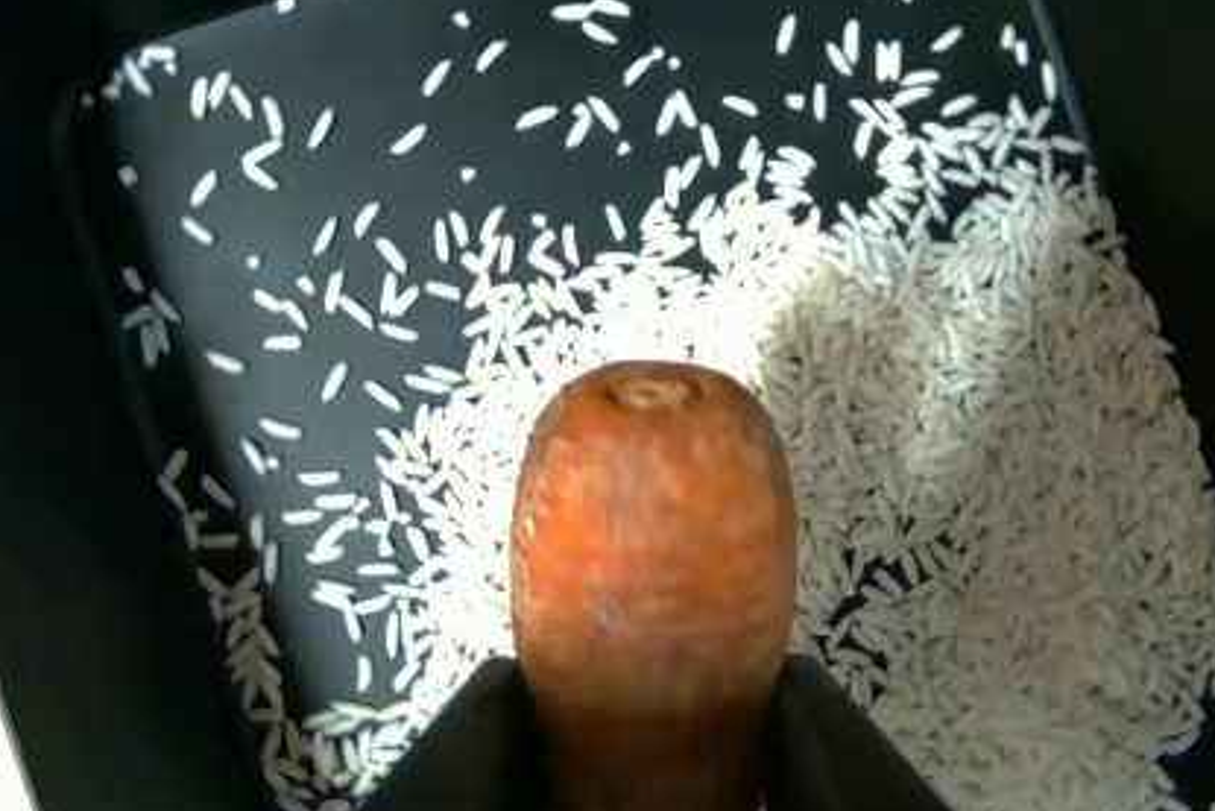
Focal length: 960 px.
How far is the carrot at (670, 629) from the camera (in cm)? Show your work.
Real size ≈ 2.4 cm
Opposite edges: (516, 629), (786, 629)
Size in pixels = 786 - 516 = 270 px
Depth = focal length * real size / size in pixels = 960 * 2.4 / 270 = 8.5 cm
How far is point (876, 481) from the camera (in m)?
0.16
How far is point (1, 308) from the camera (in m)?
0.14
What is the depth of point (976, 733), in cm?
16.1
